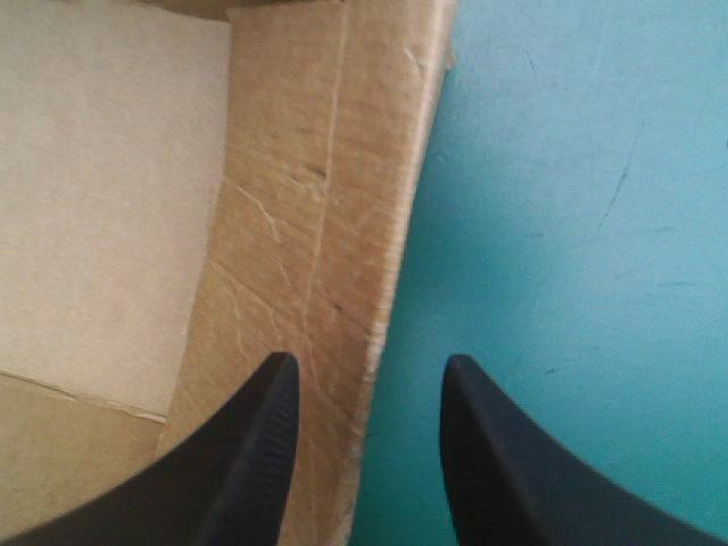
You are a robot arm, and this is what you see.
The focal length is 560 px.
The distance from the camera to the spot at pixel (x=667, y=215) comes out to 8.3 inches.
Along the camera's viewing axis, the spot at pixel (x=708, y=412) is 8.6 inches out.
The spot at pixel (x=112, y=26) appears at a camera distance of 8.8 inches.
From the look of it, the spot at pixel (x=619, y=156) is 8.2 inches from the camera.
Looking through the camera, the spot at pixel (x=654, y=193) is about 8.2 inches away.
